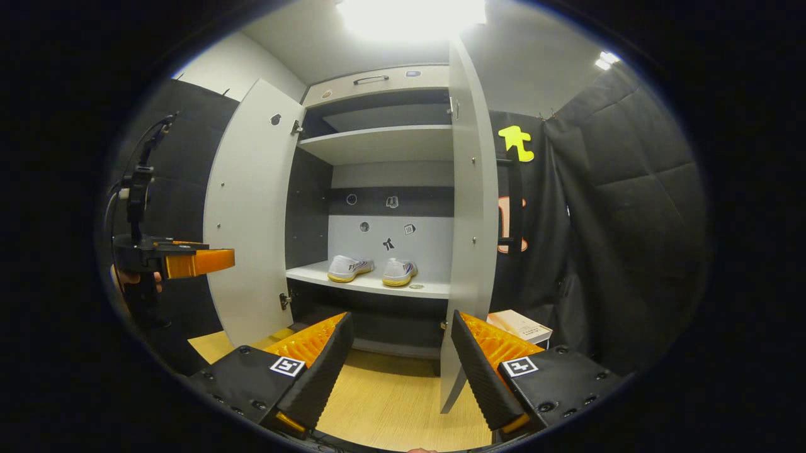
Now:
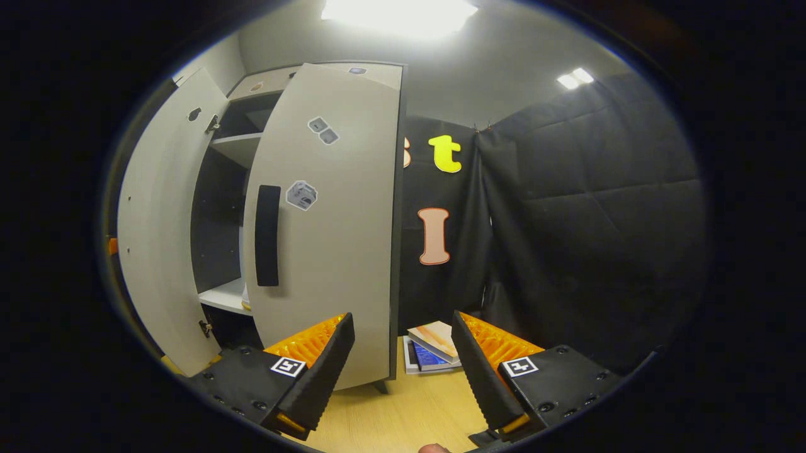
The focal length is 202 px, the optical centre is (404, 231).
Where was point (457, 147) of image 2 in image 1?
[527, 137]
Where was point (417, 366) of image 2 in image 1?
hidden
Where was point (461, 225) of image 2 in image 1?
[539, 213]
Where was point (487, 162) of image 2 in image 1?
[557, 149]
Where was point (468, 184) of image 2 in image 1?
[543, 172]
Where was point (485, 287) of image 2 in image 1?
[561, 279]
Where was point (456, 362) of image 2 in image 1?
hidden
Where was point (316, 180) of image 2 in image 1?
moved
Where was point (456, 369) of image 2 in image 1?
hidden
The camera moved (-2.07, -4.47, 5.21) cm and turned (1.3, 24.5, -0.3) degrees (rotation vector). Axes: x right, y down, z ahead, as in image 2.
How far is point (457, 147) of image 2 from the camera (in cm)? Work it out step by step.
In image 1: (527, 137)
Lens distortion: too large to triangulate
Depth by eye ≈ 110.1 cm
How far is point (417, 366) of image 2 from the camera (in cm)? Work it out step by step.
In image 1: hidden, so can't triangulate
Depth by eye ≈ 52.8 cm
